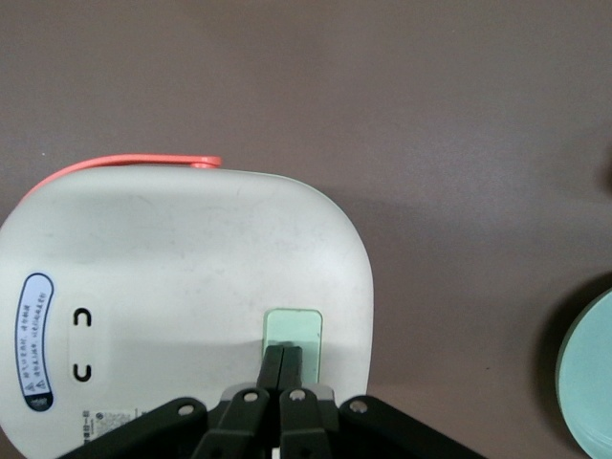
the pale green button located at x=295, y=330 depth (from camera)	16.3 cm
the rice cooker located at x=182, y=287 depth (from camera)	16.1 cm
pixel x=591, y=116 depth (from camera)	33.4 cm
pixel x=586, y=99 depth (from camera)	33.3 cm
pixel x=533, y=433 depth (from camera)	35.7 cm
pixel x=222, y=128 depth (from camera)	33.6 cm
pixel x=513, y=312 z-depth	34.9 cm
